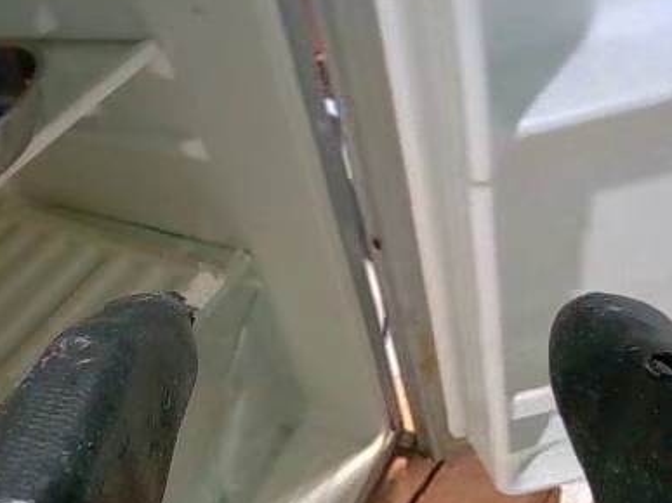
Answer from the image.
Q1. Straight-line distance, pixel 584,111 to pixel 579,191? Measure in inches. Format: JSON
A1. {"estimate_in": 5}

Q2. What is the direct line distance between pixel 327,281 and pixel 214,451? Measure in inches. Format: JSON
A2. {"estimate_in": 7}

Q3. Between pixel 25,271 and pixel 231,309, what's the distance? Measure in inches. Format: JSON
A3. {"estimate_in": 7}

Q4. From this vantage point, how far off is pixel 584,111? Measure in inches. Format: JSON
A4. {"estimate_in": 14}

